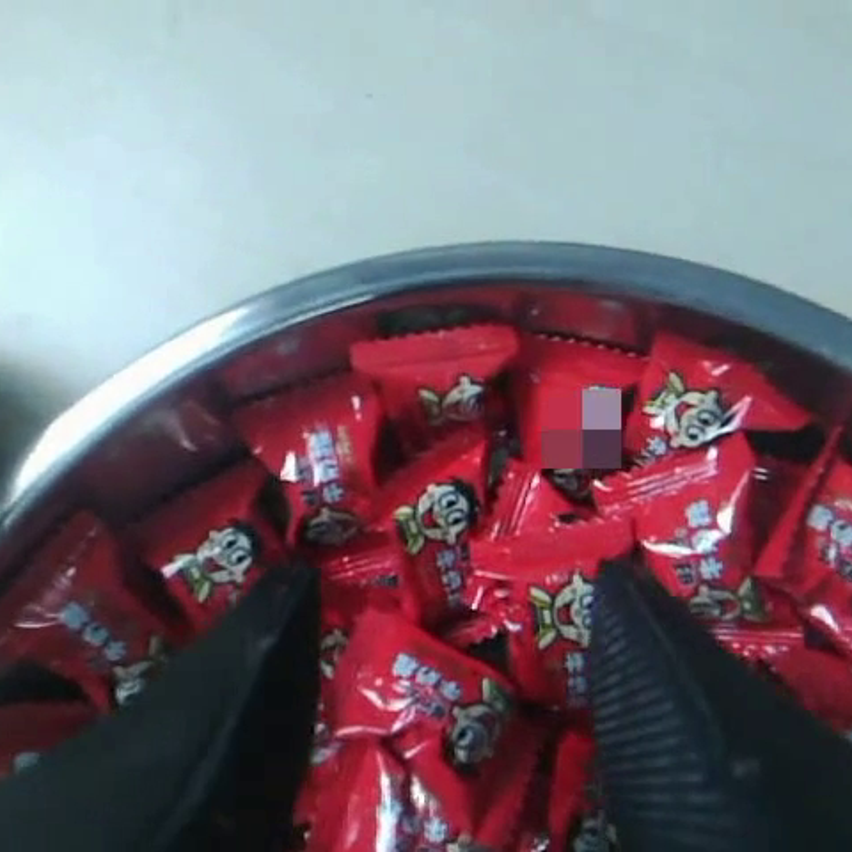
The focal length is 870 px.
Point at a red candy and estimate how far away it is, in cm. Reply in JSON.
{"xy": [311, 433], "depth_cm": 16.8}
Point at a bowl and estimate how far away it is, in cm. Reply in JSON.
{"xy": [149, 430], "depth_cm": 16.0}
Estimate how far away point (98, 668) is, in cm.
16.1
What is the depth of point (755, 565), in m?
0.15
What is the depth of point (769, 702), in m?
0.08
